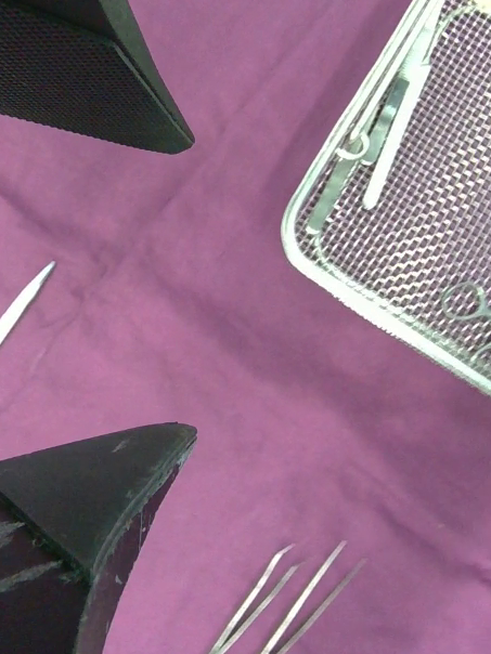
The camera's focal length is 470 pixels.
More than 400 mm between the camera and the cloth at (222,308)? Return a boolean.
False
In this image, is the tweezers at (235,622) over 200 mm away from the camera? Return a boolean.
True
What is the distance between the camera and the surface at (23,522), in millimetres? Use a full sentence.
Along the camera's viewing axis, the surface at (23,522) is 89 mm out.
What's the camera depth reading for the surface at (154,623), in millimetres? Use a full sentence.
The surface at (154,623) has a depth from the camera of 316 mm.
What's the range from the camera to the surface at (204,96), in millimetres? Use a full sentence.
The distance from the camera to the surface at (204,96) comes out to 300 mm.
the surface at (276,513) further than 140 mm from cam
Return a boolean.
True
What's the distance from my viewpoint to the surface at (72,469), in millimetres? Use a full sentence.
The distance between the lens and the surface at (72,469) is 114 mm.
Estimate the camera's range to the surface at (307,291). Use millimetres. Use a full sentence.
The scene depth at the surface at (307,291) is 307 mm.
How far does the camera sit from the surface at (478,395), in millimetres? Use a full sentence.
From the viewpoint of this photo, the surface at (478,395) is 313 mm away.
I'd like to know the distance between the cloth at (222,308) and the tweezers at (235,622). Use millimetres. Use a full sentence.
The distance separating the cloth at (222,308) and the tweezers at (235,622) is roughly 202 mm.
